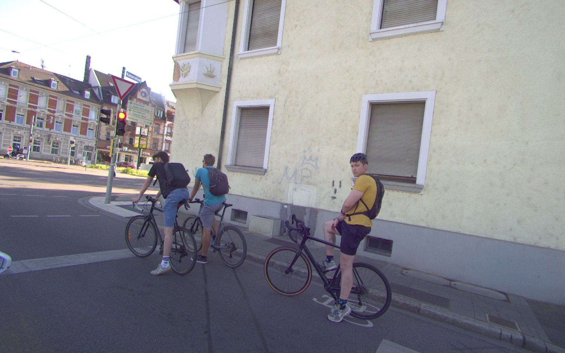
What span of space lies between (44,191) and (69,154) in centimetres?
4949

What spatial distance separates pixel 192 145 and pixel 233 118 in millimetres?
1964

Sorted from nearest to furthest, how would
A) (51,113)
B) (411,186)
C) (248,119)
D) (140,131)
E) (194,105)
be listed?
(411,186) → (248,119) → (194,105) → (140,131) → (51,113)

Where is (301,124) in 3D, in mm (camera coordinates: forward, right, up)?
(7622, 471, 1507)

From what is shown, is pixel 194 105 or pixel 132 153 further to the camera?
pixel 132 153

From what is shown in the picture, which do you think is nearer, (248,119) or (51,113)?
(248,119)

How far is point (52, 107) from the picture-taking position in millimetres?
48233

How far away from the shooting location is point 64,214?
7.68 metres

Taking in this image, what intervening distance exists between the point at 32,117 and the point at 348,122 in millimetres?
52486

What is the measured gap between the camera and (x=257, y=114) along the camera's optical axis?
863 cm

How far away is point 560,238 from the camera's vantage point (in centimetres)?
493

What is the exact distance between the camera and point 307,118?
7.57 metres

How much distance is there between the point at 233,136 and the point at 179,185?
4838 mm

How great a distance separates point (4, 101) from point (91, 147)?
13.5 metres

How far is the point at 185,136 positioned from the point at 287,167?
4.30 metres

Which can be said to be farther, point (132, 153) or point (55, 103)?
point (132, 153)

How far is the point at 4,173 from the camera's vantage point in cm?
1568

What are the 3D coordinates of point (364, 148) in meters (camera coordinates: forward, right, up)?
(6.77, 1.88, 0.79)

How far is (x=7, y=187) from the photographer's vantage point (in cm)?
1082

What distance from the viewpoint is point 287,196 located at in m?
7.76

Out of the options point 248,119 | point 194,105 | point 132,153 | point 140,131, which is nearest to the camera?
point 248,119

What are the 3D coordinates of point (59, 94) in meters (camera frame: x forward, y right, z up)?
(48.40, -37.34, 14.47)

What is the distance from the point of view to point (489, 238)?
5.46 m
